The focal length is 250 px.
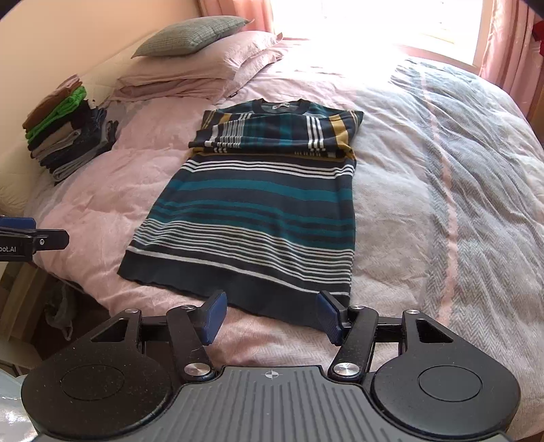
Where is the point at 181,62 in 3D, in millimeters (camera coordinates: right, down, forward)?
(-365, -700, 807)

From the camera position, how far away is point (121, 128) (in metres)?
0.840

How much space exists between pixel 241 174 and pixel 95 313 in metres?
1.136

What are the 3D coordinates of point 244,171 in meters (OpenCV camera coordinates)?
(-0.062, -0.149, 0.570)

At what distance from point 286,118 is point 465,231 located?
0.523 m

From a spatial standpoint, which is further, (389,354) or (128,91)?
(128,91)

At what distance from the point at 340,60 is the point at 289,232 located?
3.067 feet

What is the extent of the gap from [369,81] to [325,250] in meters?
0.747

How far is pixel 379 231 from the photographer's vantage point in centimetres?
43.2

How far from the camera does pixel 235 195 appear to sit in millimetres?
520

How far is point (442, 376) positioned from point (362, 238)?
1.320 feet

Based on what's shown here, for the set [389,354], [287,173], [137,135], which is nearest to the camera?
[389,354]

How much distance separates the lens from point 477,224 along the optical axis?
0.418 metres

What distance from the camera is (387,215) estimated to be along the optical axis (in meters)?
0.444

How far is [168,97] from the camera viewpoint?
0.890 meters

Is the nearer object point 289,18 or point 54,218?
point 54,218

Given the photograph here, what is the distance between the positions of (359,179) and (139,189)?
0.535 meters

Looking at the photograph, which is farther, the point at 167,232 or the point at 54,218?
the point at 54,218

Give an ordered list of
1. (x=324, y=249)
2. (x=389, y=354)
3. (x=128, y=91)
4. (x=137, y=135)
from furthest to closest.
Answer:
(x=128, y=91) → (x=137, y=135) → (x=324, y=249) → (x=389, y=354)

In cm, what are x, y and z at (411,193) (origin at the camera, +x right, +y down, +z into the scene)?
(29.0, -8.9, 47.1)

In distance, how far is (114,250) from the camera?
1.597 ft

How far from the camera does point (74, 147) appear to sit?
0.697m

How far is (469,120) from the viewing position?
1.978 feet
